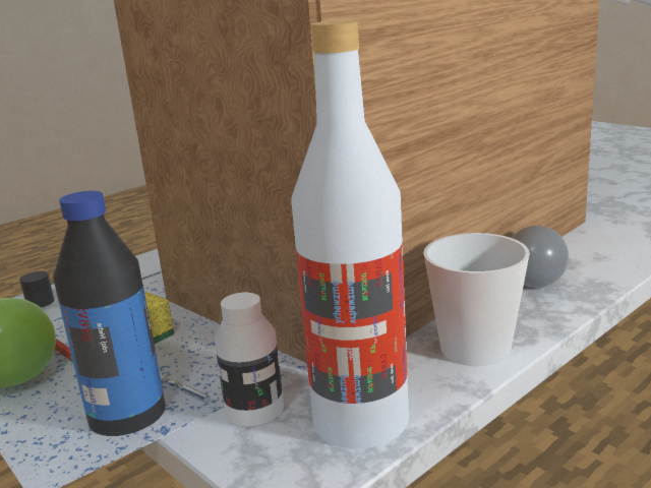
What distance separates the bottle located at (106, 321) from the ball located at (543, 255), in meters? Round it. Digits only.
0.43
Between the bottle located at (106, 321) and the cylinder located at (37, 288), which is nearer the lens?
bottle
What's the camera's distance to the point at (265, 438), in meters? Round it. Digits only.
0.54
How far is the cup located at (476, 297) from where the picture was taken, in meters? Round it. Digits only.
0.58
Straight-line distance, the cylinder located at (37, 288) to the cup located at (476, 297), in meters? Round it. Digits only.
0.49
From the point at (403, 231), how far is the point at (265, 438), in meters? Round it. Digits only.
0.22
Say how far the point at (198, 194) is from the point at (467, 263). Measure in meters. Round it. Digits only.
0.26
